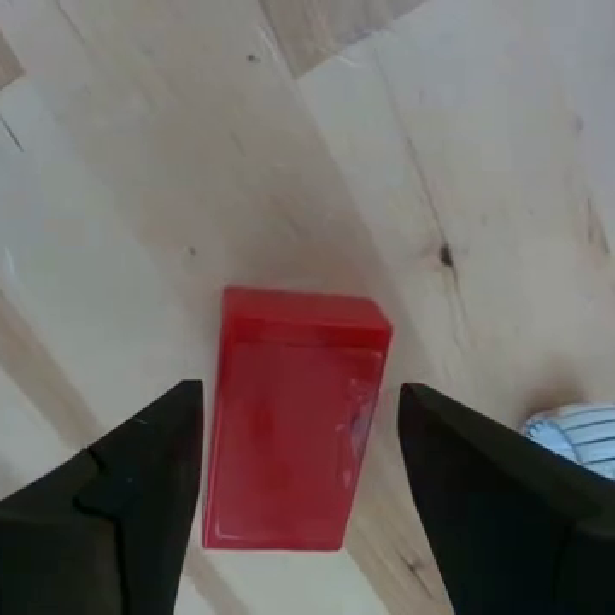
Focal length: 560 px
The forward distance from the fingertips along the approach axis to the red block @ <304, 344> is 0.007m.
